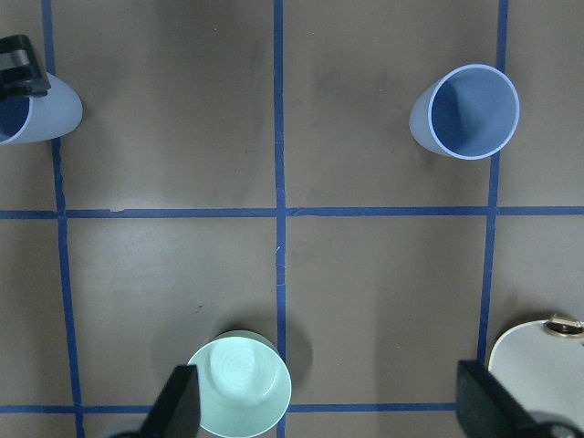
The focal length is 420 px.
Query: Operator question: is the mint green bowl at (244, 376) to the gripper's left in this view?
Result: Yes.
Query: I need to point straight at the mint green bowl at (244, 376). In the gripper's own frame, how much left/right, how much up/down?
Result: 72 millimeters to the left, 165 millimeters down.
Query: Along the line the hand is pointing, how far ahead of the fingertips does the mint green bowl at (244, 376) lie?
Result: Approx. 325 millimeters.
